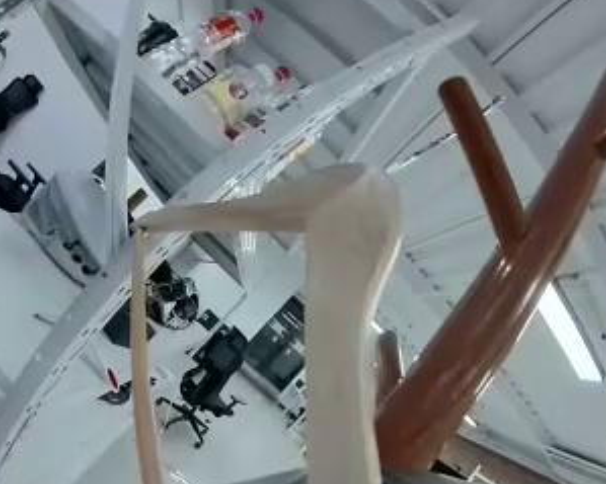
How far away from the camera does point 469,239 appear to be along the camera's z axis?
2.302 m

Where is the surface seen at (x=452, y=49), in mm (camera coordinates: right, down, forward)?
(639, -919, 1260)

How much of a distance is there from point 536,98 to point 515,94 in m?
0.101

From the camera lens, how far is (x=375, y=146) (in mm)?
2471

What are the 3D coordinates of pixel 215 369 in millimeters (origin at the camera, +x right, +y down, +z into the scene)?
(-848, 1159, 2672)

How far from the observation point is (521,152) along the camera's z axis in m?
1.297

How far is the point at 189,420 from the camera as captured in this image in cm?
276.7

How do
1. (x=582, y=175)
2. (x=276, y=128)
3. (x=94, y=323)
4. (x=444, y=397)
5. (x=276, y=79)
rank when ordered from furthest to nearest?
(x=276, y=79) > (x=276, y=128) > (x=94, y=323) > (x=582, y=175) > (x=444, y=397)

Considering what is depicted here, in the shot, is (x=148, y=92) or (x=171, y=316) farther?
(x=171, y=316)

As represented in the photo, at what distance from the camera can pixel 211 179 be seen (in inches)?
13.68

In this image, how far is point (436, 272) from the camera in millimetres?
2974

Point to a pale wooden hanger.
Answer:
(347,379)

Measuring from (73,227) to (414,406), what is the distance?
98.7 cm

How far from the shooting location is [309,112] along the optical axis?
0.394 metres

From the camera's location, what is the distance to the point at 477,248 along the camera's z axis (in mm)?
2269

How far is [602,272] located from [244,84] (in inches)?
72.93

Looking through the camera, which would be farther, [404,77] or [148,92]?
[404,77]

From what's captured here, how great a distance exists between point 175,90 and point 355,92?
9.95 inches
